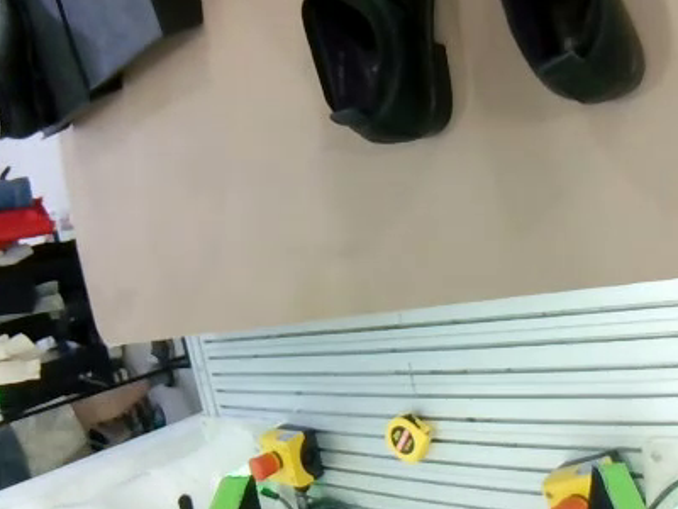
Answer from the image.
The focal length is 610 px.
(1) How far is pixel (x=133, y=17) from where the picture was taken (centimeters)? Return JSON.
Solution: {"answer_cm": 69.0}
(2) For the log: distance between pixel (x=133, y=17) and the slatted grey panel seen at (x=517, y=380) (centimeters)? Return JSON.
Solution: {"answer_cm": 62.4}
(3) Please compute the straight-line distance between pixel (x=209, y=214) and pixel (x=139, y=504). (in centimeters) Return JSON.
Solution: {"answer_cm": 44.6}
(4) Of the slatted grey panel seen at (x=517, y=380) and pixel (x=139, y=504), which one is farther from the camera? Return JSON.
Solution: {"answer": "pixel (x=139, y=504)"}
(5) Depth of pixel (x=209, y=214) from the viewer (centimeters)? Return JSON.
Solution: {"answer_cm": 75.8}
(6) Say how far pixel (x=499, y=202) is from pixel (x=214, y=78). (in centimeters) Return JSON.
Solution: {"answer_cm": 39.5}
